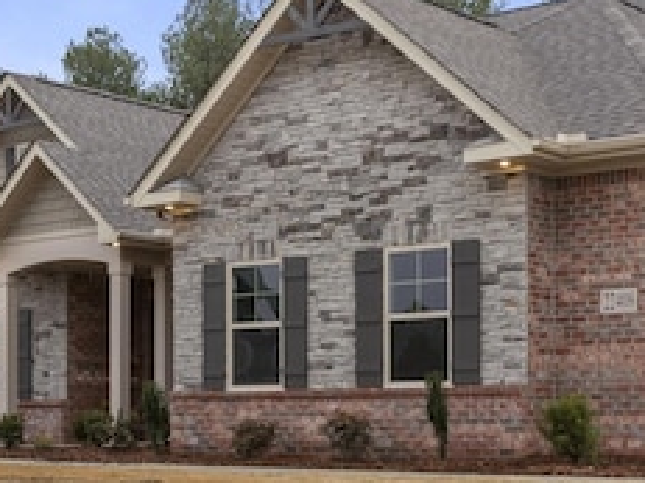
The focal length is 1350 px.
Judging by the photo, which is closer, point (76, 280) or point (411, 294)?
point (411, 294)

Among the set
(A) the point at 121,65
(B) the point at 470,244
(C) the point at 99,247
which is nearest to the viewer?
(B) the point at 470,244

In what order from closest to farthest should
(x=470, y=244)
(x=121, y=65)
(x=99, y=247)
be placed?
1. (x=470, y=244)
2. (x=99, y=247)
3. (x=121, y=65)

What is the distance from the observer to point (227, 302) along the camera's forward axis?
1923 cm

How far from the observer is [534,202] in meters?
16.6

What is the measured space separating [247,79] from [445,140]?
340 centimetres

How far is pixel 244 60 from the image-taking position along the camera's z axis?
1886cm

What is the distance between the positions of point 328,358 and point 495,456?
9.59 feet

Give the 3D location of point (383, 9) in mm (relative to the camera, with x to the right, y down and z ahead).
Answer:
(801, -2970, 17830)

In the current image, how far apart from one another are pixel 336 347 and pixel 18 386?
8.62 metres

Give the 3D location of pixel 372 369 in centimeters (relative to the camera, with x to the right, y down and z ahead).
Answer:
(66, 168, 1756)

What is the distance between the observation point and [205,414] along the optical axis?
19462mm

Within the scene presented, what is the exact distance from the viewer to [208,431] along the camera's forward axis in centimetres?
1938

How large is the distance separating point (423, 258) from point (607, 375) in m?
2.80

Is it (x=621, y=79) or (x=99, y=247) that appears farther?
(x=99, y=247)

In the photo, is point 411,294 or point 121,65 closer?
point 411,294

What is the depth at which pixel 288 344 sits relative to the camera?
18489 millimetres

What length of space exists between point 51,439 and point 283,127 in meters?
7.96

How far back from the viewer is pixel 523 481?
14091 mm

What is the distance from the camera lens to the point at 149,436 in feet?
69.1

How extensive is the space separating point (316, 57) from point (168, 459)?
19.3ft

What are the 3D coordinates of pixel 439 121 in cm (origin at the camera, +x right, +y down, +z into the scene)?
(149, -151, 1737)

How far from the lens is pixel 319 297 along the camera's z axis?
59.8ft
